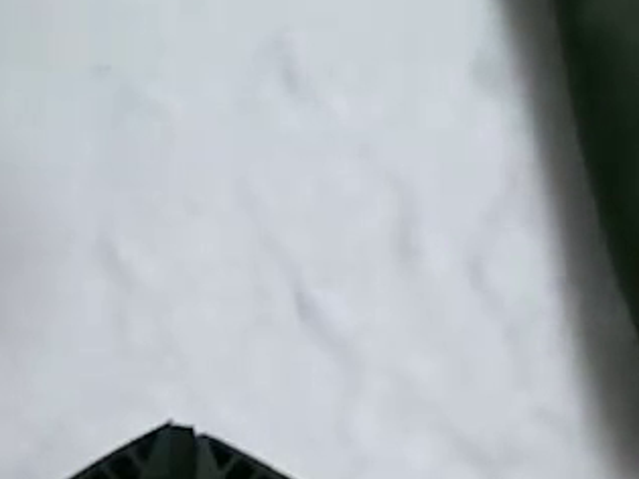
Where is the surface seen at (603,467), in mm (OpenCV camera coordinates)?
(56, 45, 184)

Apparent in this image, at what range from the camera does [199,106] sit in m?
0.171

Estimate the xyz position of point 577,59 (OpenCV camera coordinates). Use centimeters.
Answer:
(4.3, -3.0, 16.2)

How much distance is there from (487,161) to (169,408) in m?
0.077

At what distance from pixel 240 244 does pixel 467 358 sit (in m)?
0.049

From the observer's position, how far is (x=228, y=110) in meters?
0.171

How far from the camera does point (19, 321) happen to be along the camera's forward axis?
17.5cm

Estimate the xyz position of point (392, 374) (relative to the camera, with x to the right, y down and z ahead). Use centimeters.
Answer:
(1.4, 2.6, 17.9)

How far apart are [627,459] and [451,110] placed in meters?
0.077

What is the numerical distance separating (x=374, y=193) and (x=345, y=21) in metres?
0.031

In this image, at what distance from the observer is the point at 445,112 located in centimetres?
17.3

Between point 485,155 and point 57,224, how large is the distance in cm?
8.1

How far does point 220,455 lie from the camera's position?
12.6cm

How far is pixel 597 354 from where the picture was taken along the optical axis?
0.181 metres

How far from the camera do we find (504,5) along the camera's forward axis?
0.171 metres

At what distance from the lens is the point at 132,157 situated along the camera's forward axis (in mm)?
172

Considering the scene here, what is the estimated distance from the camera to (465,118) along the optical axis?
0.173 metres

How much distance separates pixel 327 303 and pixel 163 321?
0.032m
